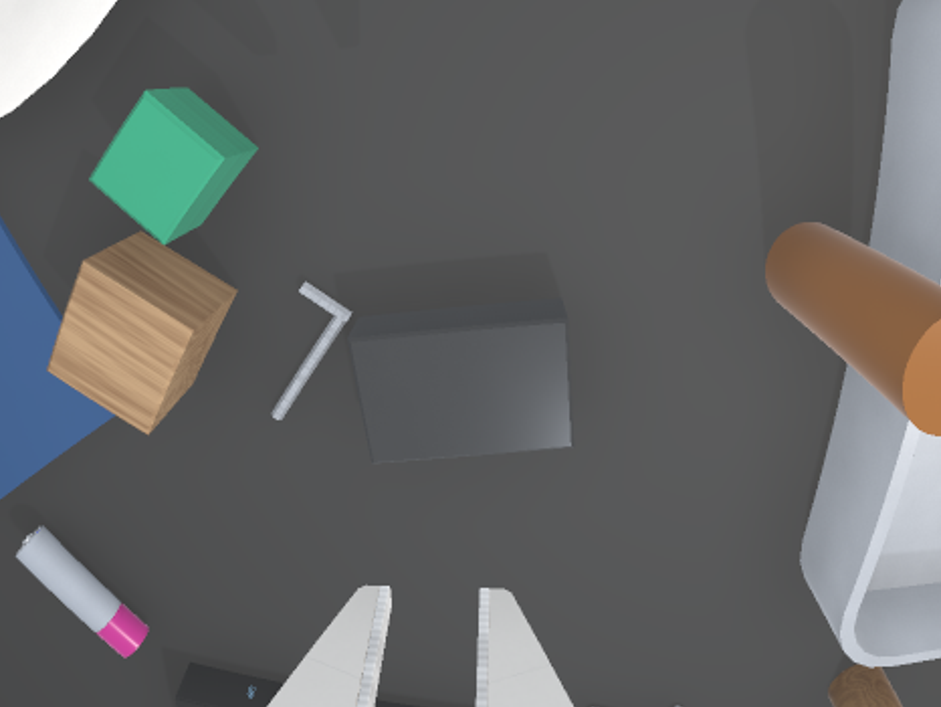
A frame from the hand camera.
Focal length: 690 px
<question>how much left or right till im lined up with the cube located at x=172, y=162
Answer in inches. No need to be exact.</question>
<answer>left by 3 inches</answer>
<question>Vertically, in the gripper's view, how far is the battery from the jaws' center line (inches)? No need to be exact.</question>
<answer>down by 4 inches</answer>
<question>Please state the horizontal and vertical adjustment that aligns the gripper's axis with the cube located at x=138, y=328. Answer in inches. No need to be exact.</question>
<answer>left by 3 inches; up by 1 inch</answer>
<question>what sideways move puts the gripper in line with the hex key located at x=318, y=348 (inches)? No need to be exact.</question>
<answer>left by 2 inches</answer>
<question>need to line up on the cylinder located at x=891, y=326, how much each way
Answer in inches. No need to be exact.</question>
<answer>right by 4 inches; up by 1 inch</answer>
<question>What about point x=9, y=625, within 6 inches of the jaw tips? Answer yes or no.</question>
<answer>no</answer>
